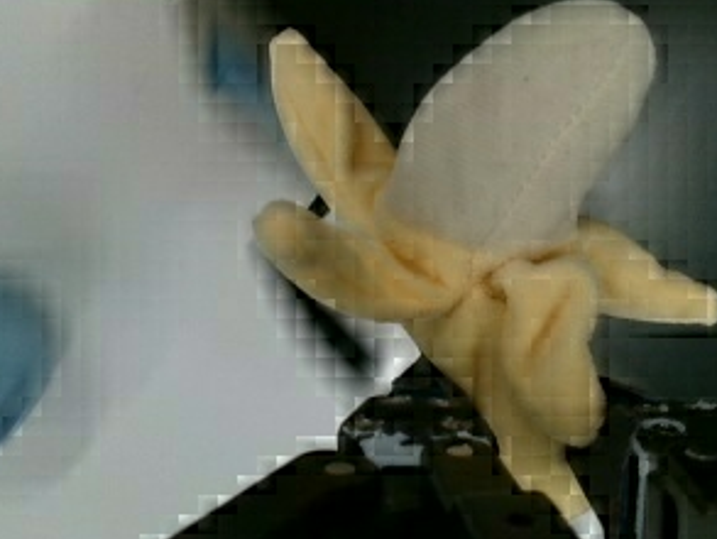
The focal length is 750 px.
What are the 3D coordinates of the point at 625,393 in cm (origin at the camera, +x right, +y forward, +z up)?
(5.1, 14.4, -2.3)

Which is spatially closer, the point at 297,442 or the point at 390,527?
the point at 390,527

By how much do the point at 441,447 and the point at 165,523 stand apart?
0.420m

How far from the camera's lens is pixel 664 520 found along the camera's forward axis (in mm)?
123

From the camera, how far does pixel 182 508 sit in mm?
487

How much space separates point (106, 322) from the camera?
0.483 m

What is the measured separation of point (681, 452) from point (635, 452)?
0.013m

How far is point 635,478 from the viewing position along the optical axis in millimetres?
133

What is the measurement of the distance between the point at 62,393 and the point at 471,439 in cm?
42.1

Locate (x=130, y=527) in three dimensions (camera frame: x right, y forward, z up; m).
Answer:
(-0.146, 0.491, -0.166)

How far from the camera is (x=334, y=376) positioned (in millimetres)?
477

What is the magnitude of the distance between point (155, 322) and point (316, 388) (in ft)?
0.365

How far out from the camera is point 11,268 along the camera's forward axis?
47.8 cm

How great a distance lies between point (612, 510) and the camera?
0.466ft

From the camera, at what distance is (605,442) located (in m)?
0.147

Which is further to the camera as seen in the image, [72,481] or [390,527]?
[72,481]

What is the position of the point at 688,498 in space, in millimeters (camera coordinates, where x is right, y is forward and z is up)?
(49, 114, -34)

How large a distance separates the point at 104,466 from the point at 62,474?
2.7 cm

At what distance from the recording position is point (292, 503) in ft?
0.328

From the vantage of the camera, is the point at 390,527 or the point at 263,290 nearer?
the point at 390,527

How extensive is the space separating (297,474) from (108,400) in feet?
1.343
